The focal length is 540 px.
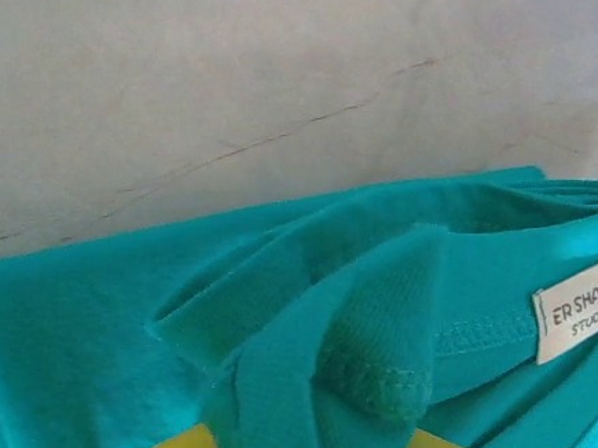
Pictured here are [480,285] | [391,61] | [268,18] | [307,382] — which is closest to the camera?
[307,382]

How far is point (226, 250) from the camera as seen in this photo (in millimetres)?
143

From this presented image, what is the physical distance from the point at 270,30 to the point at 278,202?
0.051 metres

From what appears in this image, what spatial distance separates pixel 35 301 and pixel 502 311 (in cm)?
9.8

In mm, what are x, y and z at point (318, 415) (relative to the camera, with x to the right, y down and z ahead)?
(2, 23, 63)

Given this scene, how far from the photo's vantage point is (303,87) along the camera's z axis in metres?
0.170

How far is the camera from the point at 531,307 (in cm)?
11.1

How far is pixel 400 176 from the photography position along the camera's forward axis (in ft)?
0.658

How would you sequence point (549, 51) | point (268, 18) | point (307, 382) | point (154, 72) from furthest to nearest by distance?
point (549, 51) > point (268, 18) > point (154, 72) > point (307, 382)

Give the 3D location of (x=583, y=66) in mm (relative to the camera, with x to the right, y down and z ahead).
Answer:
(156, -86, 294)

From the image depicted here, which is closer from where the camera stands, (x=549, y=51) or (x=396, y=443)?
(x=396, y=443)

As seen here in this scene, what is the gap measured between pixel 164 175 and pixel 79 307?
1.58 inches

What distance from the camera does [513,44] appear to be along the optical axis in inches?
9.75

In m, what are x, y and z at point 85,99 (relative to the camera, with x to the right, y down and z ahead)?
(-0.051, -0.030, 0.128)

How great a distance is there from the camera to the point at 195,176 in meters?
0.147

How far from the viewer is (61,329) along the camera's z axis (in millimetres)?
119

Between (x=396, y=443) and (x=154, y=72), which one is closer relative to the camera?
(x=396, y=443)

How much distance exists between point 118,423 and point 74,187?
0.185 feet

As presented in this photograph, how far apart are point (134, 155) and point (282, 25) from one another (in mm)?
63

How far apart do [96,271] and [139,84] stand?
4.8 cm

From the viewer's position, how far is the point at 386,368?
67mm

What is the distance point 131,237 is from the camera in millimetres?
132

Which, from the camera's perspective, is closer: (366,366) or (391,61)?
(366,366)
